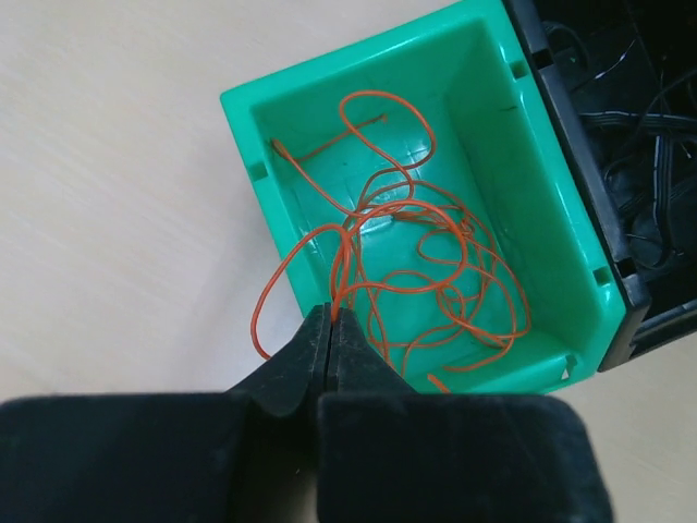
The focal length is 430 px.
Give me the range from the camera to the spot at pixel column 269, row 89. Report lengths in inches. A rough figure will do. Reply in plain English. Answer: Around 7 inches.
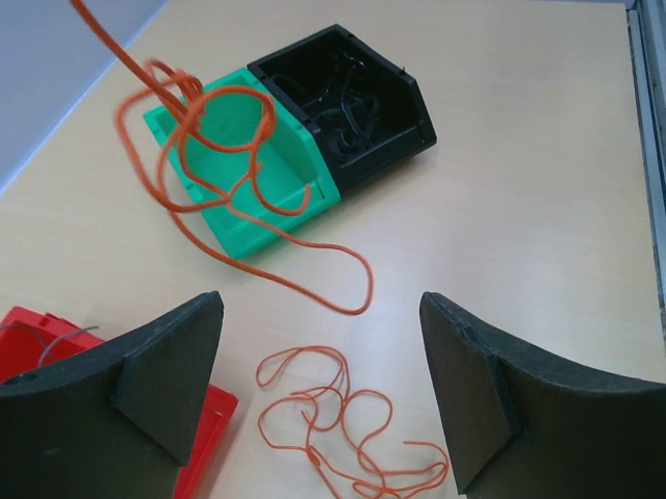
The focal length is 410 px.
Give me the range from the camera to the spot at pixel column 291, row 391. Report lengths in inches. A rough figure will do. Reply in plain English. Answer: Around 13 inches.
